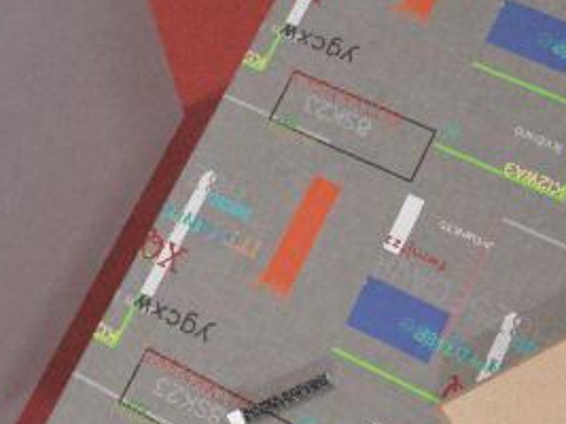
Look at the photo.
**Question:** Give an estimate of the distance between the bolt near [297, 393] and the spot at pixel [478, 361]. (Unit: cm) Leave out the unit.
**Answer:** 11

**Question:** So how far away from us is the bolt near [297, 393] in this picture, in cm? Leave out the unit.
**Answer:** 41

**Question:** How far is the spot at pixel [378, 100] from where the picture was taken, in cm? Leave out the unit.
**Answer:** 48

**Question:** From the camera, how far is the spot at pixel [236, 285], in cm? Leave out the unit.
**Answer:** 44

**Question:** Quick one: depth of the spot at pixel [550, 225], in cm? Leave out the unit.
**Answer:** 45

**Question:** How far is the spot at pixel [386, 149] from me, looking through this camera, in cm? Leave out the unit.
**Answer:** 47

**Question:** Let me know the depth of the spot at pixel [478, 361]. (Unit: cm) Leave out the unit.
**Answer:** 43

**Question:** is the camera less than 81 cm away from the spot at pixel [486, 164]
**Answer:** Yes

